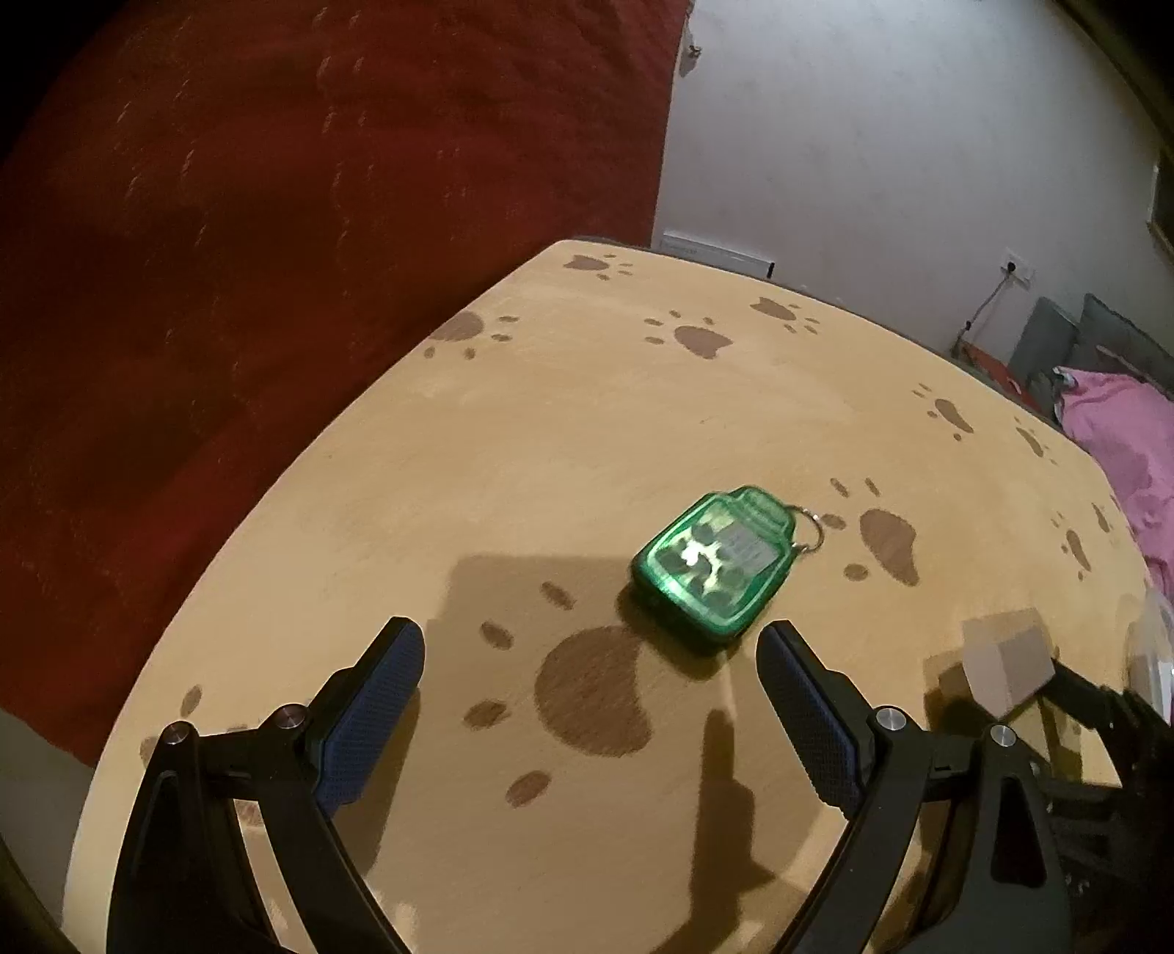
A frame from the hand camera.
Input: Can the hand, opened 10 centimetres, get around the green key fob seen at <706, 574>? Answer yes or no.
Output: Yes
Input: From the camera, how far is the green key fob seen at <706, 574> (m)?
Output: Roughly 0.140 metres
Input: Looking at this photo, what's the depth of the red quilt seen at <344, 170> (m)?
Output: Roughly 0.150 metres
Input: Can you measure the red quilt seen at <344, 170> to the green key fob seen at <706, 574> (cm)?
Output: Roughly 23.7 centimetres
